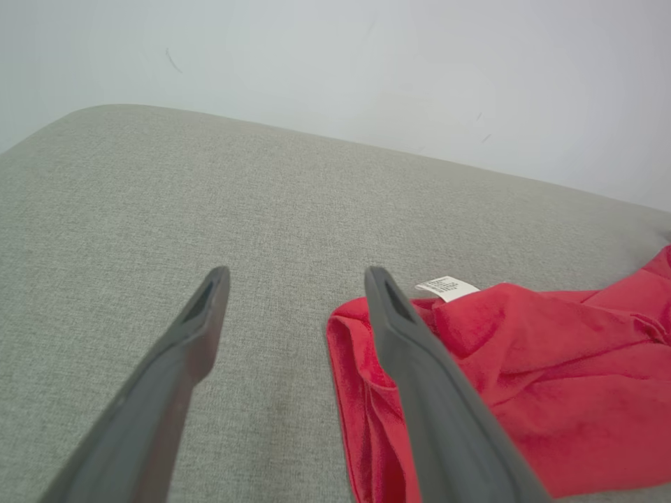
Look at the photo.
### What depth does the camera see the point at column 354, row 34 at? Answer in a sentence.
In camera coordinates, the point at column 354, row 34 has a depth of 53.0 cm.

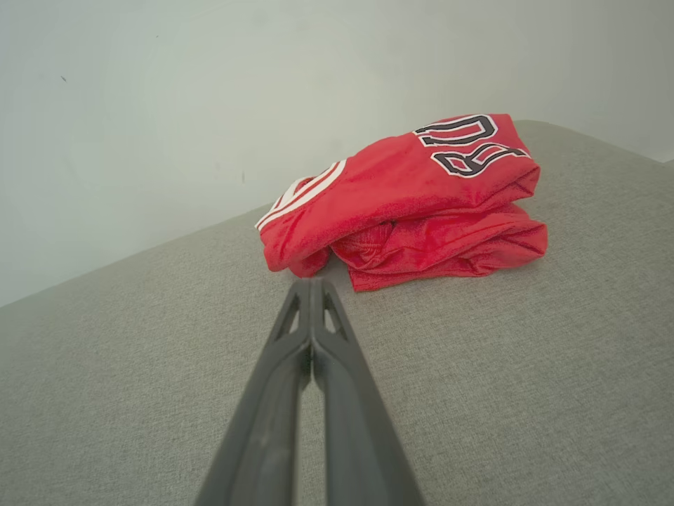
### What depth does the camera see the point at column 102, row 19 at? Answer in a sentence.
In camera coordinates, the point at column 102, row 19 has a depth of 45.8 cm.

